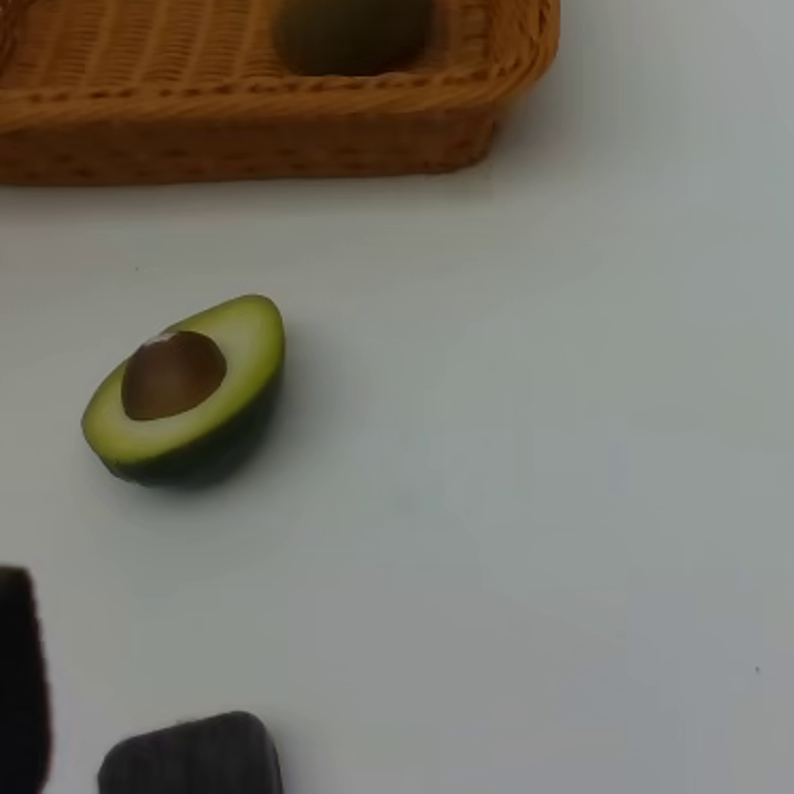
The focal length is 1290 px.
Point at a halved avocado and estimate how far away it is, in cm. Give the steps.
Pixel: (185, 387)
Edges: (110, 472), (283, 324)
Apparent span = sqrt((283 - 110)**2 + (472 - 324)**2) = 228 px
Actual span ~ 7.8 cm
Depth = focal length * actual span / apparent span = 1290 * 7.8 / 228 = 44.1 cm
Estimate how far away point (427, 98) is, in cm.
49.4
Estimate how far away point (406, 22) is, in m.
0.586
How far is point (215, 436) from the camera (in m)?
0.433
